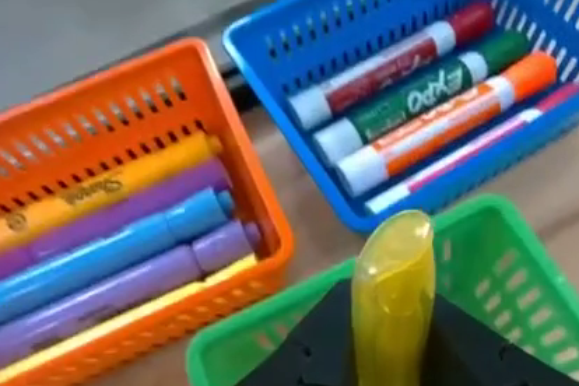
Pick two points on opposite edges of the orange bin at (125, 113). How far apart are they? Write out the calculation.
Physical size: about 11.4 cm
Edges: (2, 113), (106, 370)
Size in pixels = sqrt((106 - 2)^2 + (370 - 113)^2) = 277 px
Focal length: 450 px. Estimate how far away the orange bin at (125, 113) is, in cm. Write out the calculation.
Depth = focal length * physical size / size in pixels = 450 * 11.4 / 277 = 18.5 cm
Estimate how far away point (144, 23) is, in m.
1.448
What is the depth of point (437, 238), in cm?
14.9
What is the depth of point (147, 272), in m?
0.193
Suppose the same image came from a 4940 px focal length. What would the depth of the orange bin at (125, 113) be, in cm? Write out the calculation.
Depth = focal length * physical size / size in pixels = 4940 * 11.4 / 277 = 203.3 cm
